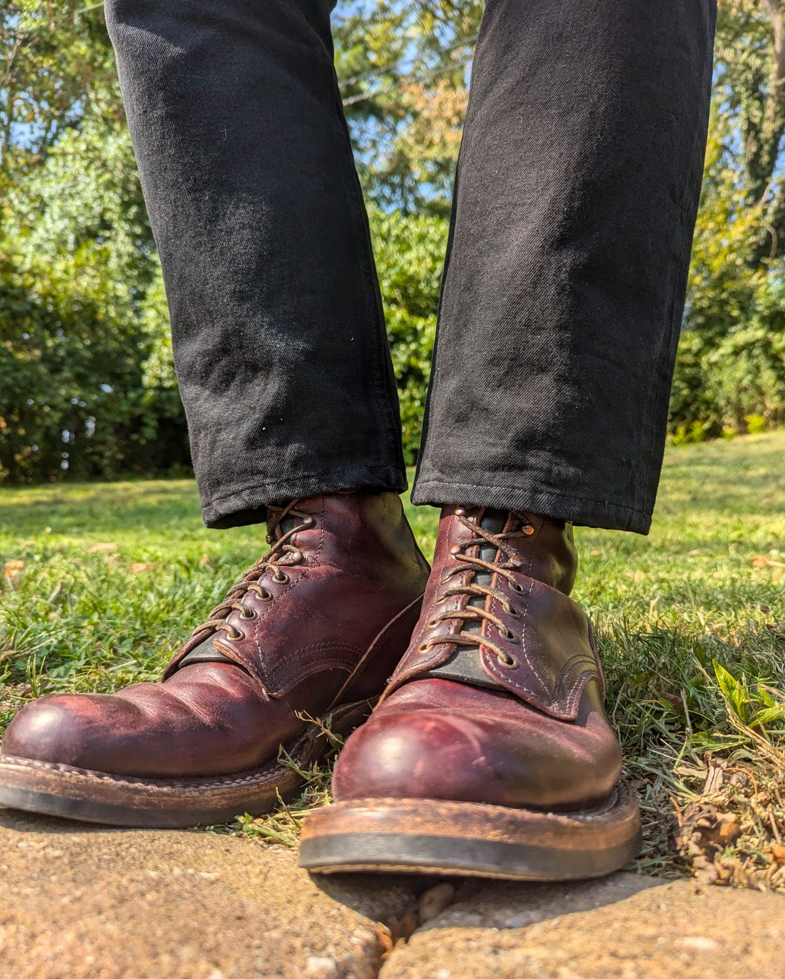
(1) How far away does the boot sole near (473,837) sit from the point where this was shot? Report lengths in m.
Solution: Approximately 0.471 meters
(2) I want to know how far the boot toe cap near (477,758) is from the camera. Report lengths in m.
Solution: Approximately 0.490 meters
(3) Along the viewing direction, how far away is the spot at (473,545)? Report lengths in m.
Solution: Approximately 0.579 meters
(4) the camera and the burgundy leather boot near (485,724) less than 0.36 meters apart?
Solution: No
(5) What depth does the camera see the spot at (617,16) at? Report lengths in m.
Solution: Approximately 0.557 meters
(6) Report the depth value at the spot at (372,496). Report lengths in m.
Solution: Approximately 0.635 meters
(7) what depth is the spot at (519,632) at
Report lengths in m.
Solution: Approximately 0.551 meters
